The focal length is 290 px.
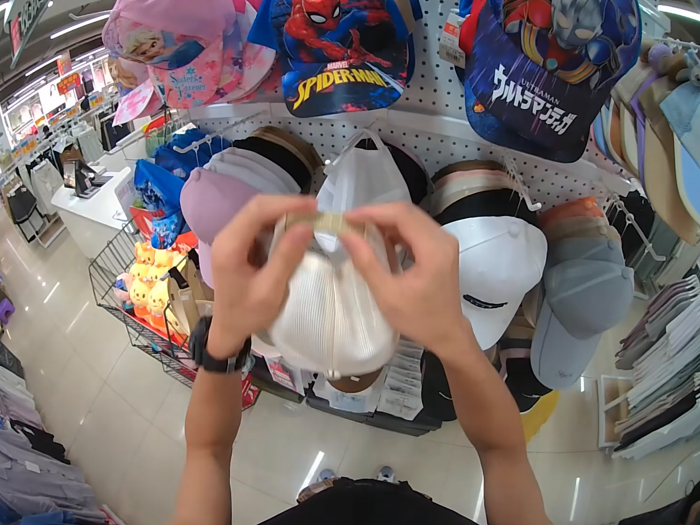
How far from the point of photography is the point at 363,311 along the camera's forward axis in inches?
9.96

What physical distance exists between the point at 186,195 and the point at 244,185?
0.10m

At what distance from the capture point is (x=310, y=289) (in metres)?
0.24

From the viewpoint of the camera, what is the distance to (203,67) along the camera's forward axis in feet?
0.92

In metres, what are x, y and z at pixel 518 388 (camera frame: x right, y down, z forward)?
(0.428, 0.317, 0.585)

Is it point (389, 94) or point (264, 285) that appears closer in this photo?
point (264, 285)

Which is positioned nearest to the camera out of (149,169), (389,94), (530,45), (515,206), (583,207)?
(530,45)

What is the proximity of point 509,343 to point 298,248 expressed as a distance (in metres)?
0.66

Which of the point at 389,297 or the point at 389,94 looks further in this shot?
the point at 389,94

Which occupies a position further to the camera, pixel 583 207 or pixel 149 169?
pixel 149 169

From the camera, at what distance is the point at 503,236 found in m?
0.31

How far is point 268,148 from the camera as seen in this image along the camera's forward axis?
516mm

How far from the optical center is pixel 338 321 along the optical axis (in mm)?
236

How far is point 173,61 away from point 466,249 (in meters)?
0.44

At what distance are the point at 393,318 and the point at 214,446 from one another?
29.0 cm

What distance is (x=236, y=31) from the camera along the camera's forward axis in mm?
272

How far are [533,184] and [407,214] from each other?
1.499ft

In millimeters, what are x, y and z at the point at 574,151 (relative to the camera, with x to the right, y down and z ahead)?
(225, -109, 205)

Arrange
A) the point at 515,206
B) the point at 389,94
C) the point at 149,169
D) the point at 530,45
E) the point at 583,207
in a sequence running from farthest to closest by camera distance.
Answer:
the point at 149,169 → the point at 583,207 → the point at 515,206 → the point at 389,94 → the point at 530,45

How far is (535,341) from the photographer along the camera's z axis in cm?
42.6

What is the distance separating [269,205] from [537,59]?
256 millimetres

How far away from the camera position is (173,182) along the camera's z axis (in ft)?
1.69

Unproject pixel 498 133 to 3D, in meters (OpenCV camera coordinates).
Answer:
(0.143, -0.122, 0.228)
